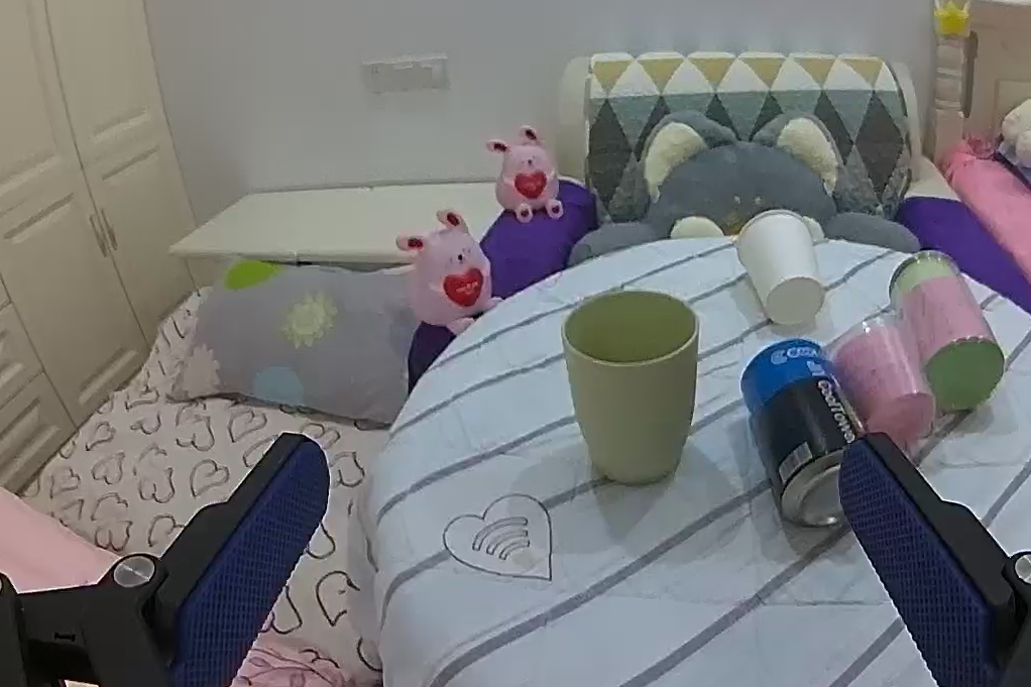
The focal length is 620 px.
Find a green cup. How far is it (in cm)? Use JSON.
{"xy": [629, 382], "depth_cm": 32.7}
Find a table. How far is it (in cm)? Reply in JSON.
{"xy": [643, 657], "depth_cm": 26.1}
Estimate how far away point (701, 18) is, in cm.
128.1
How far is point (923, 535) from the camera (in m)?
0.077
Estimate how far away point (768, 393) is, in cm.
36.7
